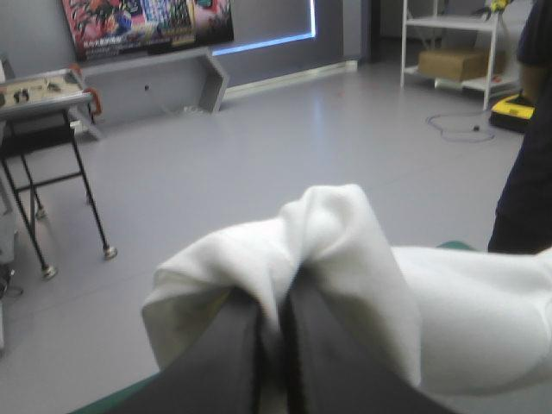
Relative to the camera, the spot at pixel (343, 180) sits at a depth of 2.7 meters.
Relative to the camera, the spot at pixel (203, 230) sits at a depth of 2.3 meters.
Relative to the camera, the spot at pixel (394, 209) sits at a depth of 2.3 meters.
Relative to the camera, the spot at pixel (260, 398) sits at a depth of 0.1 meters.
